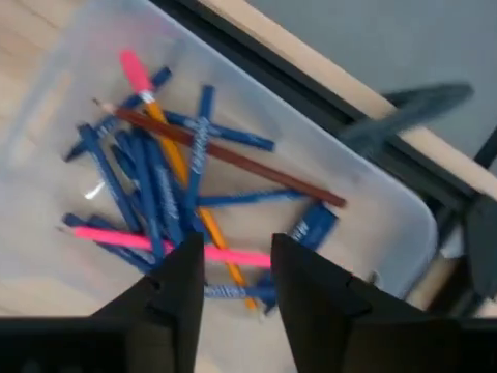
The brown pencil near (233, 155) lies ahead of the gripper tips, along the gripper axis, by 11.6 cm.
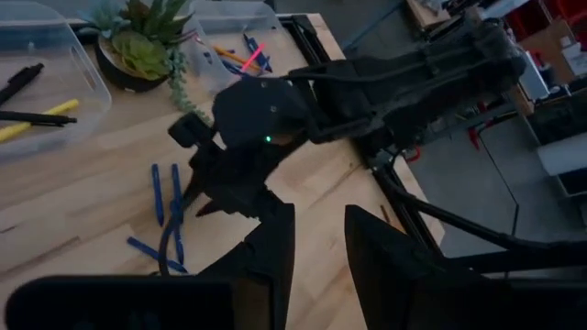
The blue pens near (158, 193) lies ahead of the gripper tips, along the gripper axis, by 27.3 cm.
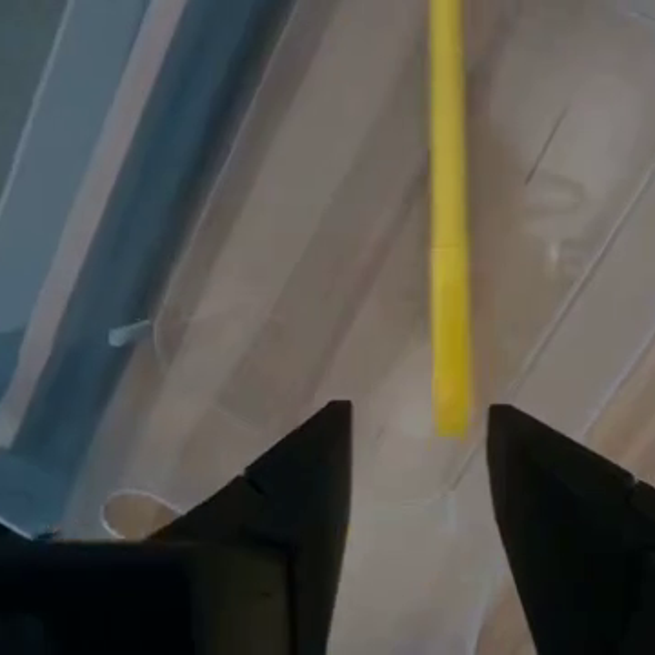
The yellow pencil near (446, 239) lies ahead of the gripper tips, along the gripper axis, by 8.4 cm.
